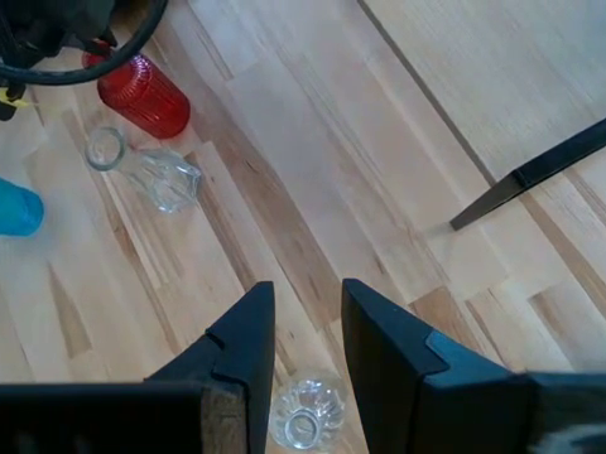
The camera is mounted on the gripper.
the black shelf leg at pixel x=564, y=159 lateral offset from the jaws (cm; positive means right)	+14
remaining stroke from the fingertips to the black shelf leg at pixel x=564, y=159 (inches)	4
